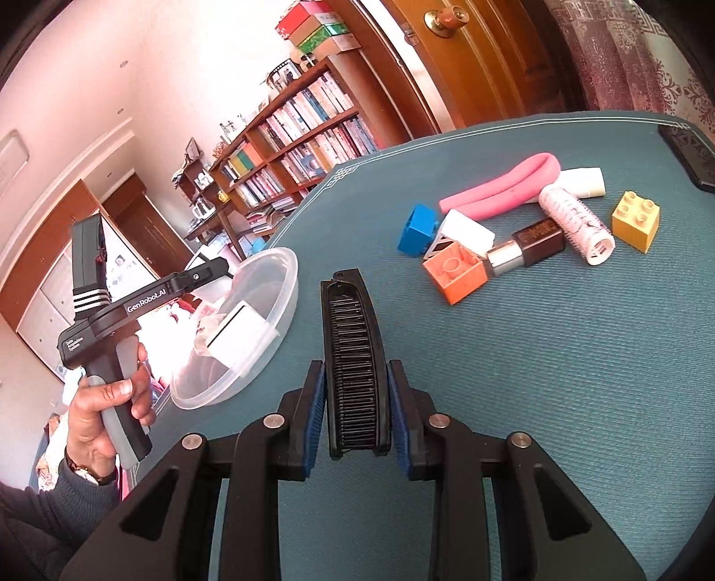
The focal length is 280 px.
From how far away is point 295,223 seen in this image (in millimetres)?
483

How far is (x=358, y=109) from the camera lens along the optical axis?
0.934 m

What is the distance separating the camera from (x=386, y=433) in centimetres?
9.7

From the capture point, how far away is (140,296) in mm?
156

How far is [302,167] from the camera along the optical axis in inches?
58.42

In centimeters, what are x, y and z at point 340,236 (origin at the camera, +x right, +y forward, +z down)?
(-1.5, 34.1, -7.8)

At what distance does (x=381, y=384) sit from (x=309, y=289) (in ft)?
0.660

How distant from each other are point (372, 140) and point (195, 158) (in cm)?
202.9

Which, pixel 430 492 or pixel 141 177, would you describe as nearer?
pixel 430 492

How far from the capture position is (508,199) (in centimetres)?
18.1

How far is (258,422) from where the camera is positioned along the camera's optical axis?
77 mm

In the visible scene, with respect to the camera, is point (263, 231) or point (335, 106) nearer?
point (335, 106)

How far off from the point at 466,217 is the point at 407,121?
1.194m

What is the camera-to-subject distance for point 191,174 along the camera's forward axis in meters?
2.225

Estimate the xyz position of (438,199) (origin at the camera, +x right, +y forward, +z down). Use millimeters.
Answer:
(94, 277, -108)

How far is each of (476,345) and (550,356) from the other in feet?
0.152

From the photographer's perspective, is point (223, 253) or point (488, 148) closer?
point (488, 148)

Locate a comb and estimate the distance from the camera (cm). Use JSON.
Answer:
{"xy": [353, 358], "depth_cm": 11.6}
